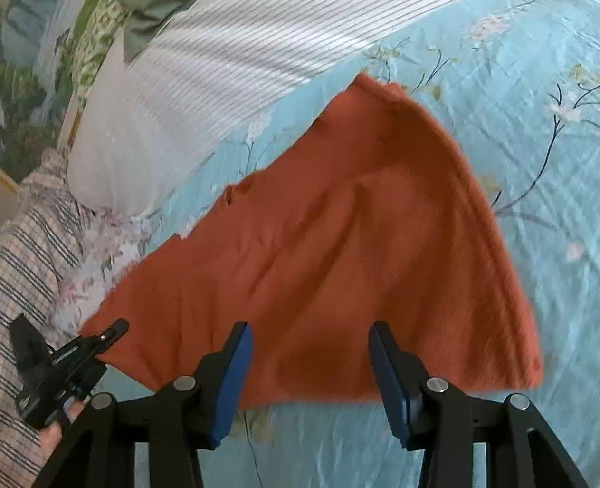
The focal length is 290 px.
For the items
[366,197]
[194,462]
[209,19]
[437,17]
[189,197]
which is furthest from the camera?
[189,197]

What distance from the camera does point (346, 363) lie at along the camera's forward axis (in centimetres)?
14.9

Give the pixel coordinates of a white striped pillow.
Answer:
[242, 49]

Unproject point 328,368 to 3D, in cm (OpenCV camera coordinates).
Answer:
(1.6, 7.1, 15.6)

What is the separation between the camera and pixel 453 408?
6.1cm

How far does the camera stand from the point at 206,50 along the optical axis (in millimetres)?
411

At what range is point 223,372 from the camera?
0.083m

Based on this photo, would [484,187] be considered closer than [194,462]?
No

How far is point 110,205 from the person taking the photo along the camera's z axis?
0.751 meters

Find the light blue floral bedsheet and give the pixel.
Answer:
(598, 224)

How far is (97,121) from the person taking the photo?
53.3 cm

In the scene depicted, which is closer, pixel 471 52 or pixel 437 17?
pixel 471 52

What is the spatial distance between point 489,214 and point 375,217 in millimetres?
77

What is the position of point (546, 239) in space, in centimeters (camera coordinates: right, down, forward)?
(12.3, -0.3, 10.8)

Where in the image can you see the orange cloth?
(337, 249)

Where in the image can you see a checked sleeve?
(13, 282)

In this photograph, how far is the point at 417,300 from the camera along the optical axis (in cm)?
13.5

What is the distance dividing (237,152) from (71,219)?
67.8cm

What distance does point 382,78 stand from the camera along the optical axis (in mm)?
301

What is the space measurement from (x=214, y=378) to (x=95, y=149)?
76.7cm

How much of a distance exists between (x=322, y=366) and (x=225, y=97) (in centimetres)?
49.9
